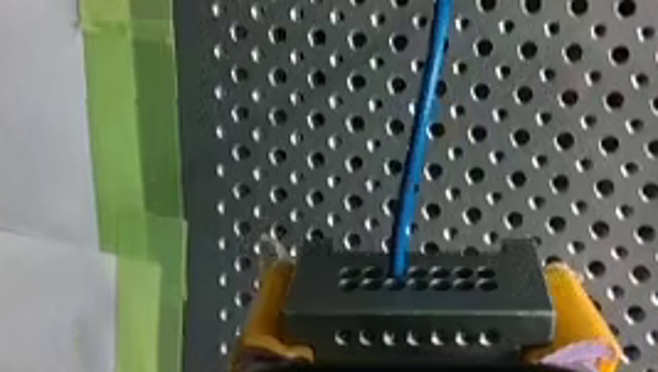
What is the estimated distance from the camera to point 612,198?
1.089 feet

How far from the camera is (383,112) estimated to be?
1.167 feet

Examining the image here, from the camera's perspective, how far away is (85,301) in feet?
1.444

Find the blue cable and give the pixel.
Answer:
[425,97]

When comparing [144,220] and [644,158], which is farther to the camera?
[144,220]

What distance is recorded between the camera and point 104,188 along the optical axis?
41.5 cm

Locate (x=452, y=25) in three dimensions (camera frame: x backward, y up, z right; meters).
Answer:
(-0.335, 0.073, 0.056)

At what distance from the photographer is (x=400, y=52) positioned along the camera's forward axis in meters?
0.346

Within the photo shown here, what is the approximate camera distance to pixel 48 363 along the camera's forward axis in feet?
1.523

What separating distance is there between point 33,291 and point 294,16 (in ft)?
0.752

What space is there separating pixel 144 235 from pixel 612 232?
244 mm

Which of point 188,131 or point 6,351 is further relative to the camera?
point 6,351

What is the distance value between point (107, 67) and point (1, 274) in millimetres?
149

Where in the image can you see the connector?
(420, 289)

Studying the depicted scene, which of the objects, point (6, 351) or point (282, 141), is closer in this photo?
point (282, 141)

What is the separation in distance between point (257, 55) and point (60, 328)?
0.678 ft

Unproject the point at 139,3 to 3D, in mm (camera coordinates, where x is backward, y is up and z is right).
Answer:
(-381, 91, -93)

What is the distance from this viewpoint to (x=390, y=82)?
13.88 inches

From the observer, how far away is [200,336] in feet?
1.380
